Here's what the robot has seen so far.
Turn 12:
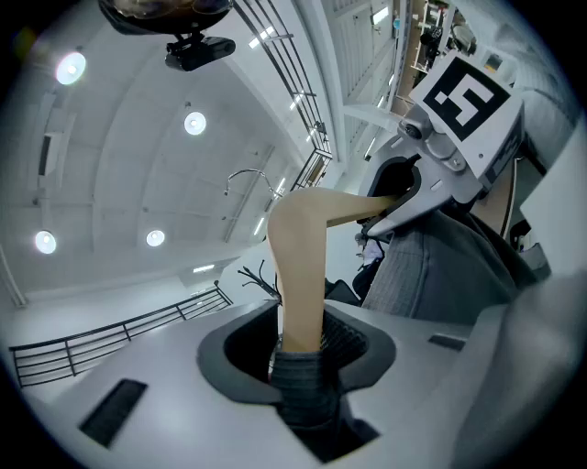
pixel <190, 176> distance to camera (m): 3.68
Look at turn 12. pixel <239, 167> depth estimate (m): 4.95
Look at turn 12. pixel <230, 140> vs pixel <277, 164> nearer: pixel <230, 140>
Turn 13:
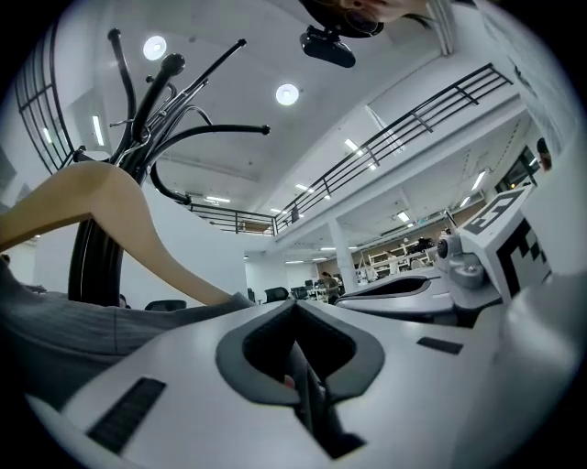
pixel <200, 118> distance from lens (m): 2.95
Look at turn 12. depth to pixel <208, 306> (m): 3.51
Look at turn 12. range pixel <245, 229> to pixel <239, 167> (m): 3.37
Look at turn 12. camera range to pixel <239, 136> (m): 4.13
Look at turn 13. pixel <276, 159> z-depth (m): 5.04
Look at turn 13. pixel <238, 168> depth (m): 5.09
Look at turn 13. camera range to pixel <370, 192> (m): 2.33
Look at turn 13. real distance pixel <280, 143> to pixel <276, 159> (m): 0.74
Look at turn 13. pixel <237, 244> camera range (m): 2.48
